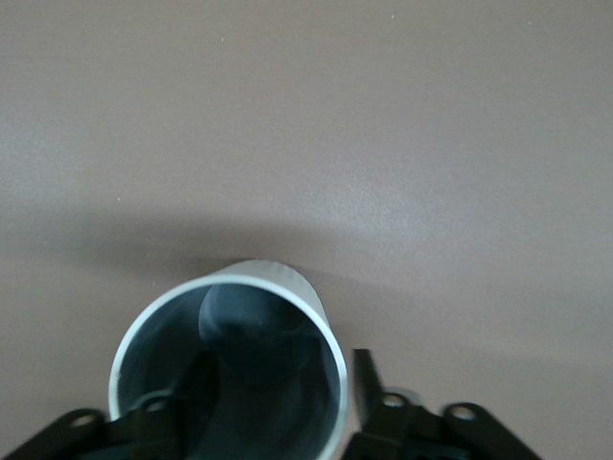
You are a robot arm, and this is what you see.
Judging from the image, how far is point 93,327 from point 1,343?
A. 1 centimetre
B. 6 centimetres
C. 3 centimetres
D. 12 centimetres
B
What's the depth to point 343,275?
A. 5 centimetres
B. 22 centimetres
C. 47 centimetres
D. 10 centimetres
B
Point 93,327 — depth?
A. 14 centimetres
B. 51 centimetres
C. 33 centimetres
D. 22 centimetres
D
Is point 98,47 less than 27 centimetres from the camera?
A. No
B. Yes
B
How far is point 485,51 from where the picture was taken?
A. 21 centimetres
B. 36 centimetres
A
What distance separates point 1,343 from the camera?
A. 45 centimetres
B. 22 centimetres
B
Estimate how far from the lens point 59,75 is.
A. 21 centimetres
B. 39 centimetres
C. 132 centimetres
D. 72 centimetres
A
